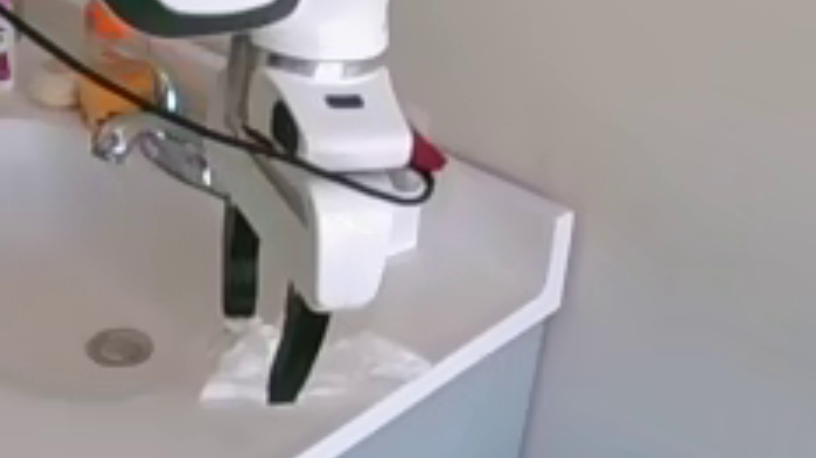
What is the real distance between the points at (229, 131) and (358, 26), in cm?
14.4
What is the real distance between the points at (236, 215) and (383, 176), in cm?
15.7
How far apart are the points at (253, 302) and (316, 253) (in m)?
0.179
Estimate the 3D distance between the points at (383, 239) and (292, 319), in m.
0.086
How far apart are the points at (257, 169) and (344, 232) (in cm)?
10.4
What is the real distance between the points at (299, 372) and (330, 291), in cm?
9.9
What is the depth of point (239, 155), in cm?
83.7
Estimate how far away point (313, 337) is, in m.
0.814
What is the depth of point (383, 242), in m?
0.741
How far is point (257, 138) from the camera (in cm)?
77.9
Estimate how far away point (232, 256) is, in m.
0.882
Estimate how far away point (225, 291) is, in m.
0.899
